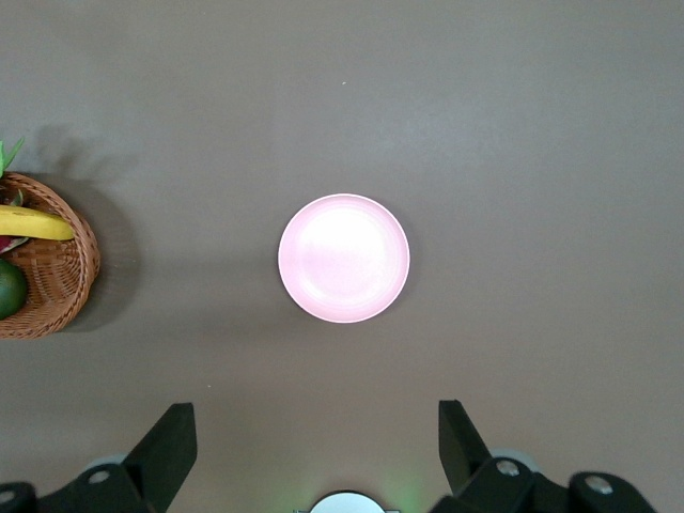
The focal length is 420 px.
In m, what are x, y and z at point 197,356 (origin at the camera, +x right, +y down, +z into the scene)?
(-0.240, 0.160, 0.672)

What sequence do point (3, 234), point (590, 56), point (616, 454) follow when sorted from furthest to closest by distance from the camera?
point (616, 454) → point (590, 56) → point (3, 234)

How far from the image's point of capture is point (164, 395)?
68.4cm

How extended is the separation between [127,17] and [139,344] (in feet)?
1.62

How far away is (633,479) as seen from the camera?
0.70 meters

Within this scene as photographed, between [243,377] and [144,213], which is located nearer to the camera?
[144,213]

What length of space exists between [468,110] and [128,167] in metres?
0.51

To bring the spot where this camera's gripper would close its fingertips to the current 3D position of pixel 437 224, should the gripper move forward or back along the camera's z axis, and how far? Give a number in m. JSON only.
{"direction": "forward", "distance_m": 0.466}

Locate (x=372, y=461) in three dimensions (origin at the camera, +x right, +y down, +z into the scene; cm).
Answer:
(4.7, 34.6, 70.2)

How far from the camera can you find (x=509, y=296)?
2.125ft

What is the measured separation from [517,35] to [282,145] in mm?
371

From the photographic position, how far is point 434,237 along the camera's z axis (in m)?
0.63

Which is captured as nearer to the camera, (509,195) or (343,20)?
(343,20)

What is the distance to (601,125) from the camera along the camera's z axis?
0.60 meters

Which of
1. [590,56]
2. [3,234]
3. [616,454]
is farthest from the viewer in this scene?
[616,454]

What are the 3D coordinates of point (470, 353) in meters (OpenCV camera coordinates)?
(0.203, 0.153, 0.664)

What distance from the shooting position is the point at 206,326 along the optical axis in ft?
2.17

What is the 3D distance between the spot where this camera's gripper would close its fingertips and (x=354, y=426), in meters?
0.57

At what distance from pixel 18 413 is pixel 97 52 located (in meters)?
0.60

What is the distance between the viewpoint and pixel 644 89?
23.30 inches

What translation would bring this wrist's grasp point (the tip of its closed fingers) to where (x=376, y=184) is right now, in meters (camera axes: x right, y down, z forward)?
(0.059, -0.170, 0.457)

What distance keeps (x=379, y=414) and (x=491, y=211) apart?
0.37 m

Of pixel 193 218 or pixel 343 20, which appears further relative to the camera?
pixel 193 218

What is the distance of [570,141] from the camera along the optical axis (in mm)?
606

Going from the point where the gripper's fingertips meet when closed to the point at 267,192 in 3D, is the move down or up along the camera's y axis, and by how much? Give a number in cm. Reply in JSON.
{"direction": "up", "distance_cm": 15.8}

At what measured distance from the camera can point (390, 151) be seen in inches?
24.10

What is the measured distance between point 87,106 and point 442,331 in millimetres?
640
